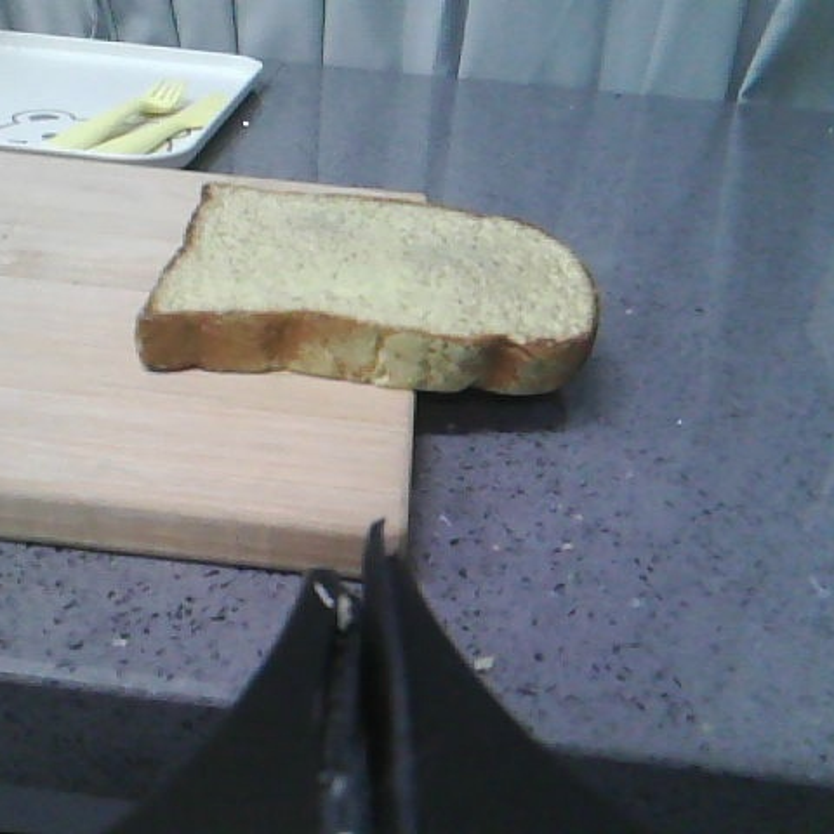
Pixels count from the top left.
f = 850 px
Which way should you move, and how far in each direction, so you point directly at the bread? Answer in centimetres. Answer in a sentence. Move 1.4 cm to the right and 0.6 cm up to align with the bread.
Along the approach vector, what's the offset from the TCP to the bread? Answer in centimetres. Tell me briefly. Still 16.8 cm.
